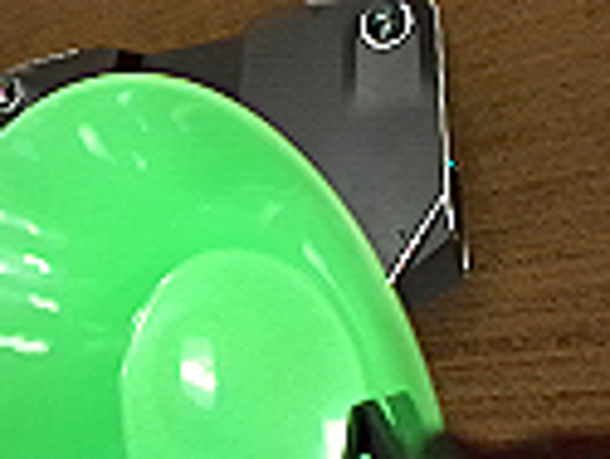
Query: Which is at less depth: point column 549, row 305 or point column 109, row 222? Answer in a sentence.
Result: Point column 109, row 222 is closer to the camera.
Query: Which is at less depth: point column 446, row 158 or point column 31, row 129? Answer in a sentence.
Result: Point column 31, row 129 is closer to the camera.
Query: Which is at less depth: point column 119, row 422 or point column 451, row 222? Answer in a sentence.
Result: Point column 119, row 422 is closer to the camera.
Query: Can you tell how far point column 95, row 285 is from the camera? Give it in centimetres. Answer in a sentence.
Result: I'd say 19.0 centimeters.
Query: How distant is point column 446, row 158 from point column 119, row 422? Give it in centimetres. Tell me briefly.
Result: Roughly 37.1 centimeters.
Query: Using depth, how far is point column 109, row 222 from point column 95, row 285? Give it in centimetres. Tell me briefly.
Result: Estimated: 2.8 centimeters.
